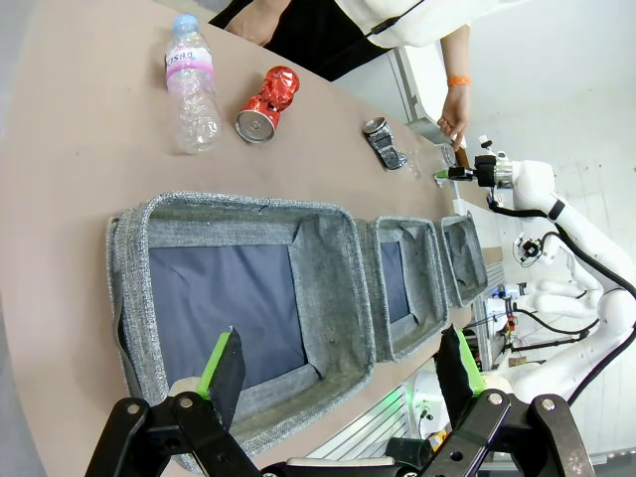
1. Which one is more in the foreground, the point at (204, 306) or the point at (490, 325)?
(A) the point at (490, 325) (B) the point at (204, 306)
(B) the point at (204, 306)
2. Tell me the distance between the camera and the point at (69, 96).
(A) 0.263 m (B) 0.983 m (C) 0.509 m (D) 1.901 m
(A) 0.263 m
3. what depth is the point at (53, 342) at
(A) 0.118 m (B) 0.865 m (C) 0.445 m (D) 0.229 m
(D) 0.229 m
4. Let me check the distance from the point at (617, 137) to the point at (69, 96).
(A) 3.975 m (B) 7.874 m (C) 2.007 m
(A) 3.975 m
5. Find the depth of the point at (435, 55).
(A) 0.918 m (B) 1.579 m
(B) 1.579 m
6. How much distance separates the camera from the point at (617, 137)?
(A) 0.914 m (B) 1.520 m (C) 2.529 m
(C) 2.529 m
